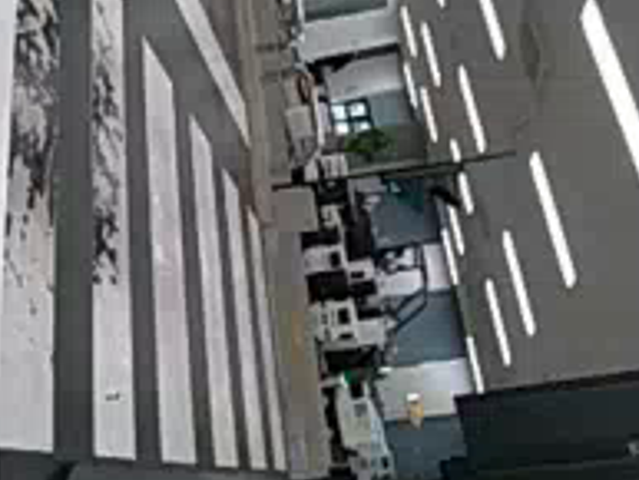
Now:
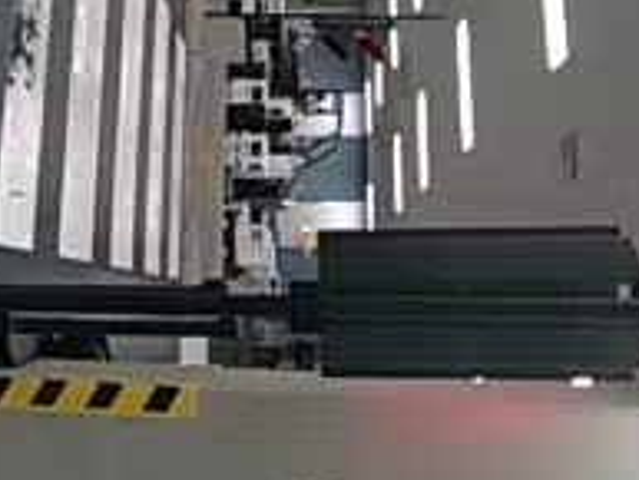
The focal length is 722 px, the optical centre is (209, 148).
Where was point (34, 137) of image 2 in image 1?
[124, 334]
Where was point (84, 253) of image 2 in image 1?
[187, 454]
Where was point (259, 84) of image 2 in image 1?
[336, 249]
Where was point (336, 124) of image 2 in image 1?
[420, 279]
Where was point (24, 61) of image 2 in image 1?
[108, 257]
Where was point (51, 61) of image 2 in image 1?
[132, 253]
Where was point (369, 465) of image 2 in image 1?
out of view
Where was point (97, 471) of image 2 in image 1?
out of view
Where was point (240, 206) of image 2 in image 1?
[337, 381]
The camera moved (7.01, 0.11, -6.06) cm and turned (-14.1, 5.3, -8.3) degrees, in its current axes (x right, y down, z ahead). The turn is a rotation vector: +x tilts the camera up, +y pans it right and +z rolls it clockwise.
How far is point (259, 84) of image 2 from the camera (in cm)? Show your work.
Match in image 1: (336, 249)
Lens distortion: small
Corrected for the turn = (336, 249) rotated by (14.1, -5.3, 8.3) degrees = (265, 83)
Shift in x = 265 - 259 = 6 px, too small to triangulate
Depth ≈ 983.5 cm
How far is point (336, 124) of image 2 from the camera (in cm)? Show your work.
Match in image 1: (420, 279)
Lens distortion: small
Corrected for the turn = (420, 279) rotated by (14.1, -5.3, 8.3) degrees = (339, 123)
Shift in x = 339 - 336 = 3 px, too small to triangulate
Depth ≈ 1188.1 cm
